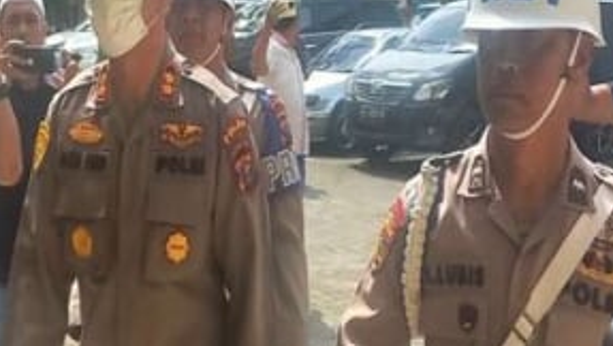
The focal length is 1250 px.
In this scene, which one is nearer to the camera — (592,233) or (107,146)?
(592,233)

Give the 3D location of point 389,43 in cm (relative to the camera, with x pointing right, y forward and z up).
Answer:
(99, 1520, 155)

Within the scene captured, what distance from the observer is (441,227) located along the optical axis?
230cm

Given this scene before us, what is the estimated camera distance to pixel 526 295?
7.21ft

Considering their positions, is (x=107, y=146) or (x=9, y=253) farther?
(x=9, y=253)

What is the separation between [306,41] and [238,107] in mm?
15374

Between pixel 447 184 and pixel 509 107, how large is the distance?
0.61ft

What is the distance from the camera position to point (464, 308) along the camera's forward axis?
2.24 metres

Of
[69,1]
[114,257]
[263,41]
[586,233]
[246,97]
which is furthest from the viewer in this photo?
[69,1]

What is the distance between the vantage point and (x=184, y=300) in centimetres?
262

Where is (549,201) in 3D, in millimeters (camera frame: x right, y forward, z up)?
(431, 2274, -52)

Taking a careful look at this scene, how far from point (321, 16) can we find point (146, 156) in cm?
1627

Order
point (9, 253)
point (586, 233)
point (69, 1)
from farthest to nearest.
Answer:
1. point (69, 1)
2. point (9, 253)
3. point (586, 233)

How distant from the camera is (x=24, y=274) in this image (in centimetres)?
273

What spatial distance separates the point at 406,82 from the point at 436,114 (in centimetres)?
49

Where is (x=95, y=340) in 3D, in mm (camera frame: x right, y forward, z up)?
(-457, 2671, -363)

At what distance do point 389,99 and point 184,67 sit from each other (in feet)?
36.4

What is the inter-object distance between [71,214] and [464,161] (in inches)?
33.4

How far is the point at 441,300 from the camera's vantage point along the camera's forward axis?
7.41 ft

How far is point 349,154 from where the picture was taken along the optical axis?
15286 millimetres

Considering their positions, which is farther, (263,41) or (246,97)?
(263,41)

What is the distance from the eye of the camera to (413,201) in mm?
2339

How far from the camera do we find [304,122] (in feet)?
24.3
